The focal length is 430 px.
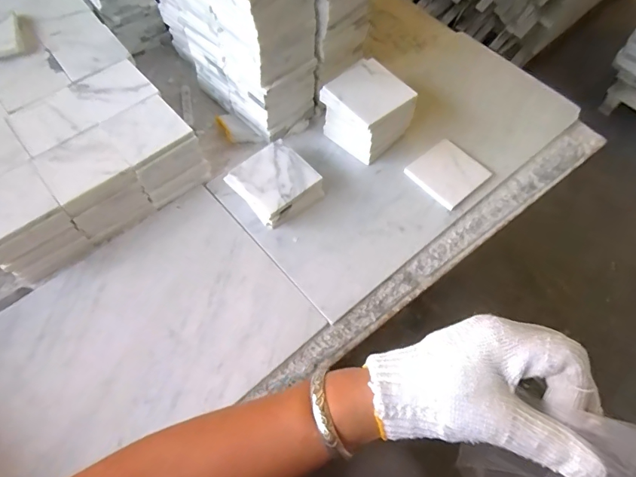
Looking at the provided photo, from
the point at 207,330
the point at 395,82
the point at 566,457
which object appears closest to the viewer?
the point at 566,457

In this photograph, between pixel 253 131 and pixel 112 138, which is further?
pixel 253 131

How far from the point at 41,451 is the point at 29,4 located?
663 millimetres

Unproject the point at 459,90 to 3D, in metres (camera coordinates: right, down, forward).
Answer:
(0.262, -0.274, 0.801)

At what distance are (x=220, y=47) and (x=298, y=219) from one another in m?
0.276

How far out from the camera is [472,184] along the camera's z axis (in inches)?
26.34

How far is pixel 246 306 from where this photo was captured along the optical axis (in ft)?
1.906

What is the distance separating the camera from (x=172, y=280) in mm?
590

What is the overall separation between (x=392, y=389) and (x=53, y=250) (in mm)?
525

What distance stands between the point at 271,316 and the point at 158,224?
0.743 ft

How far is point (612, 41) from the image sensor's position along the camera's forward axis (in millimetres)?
1745

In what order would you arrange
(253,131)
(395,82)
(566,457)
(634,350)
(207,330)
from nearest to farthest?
(566,457) < (207,330) < (395,82) < (253,131) < (634,350)

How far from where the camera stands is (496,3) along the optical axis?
4.928ft

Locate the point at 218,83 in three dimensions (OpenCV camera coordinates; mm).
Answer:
(-163, -254, 705)

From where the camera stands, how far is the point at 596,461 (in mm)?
231

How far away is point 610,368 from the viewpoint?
4.846ft

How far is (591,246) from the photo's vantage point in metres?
1.522

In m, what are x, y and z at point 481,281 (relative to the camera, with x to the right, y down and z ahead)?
(0.590, 0.157, 1.551)

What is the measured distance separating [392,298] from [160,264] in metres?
0.331

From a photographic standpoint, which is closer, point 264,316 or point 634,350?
point 264,316

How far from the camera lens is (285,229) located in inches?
25.17

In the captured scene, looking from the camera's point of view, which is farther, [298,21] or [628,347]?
[628,347]

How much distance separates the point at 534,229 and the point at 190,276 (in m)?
1.357
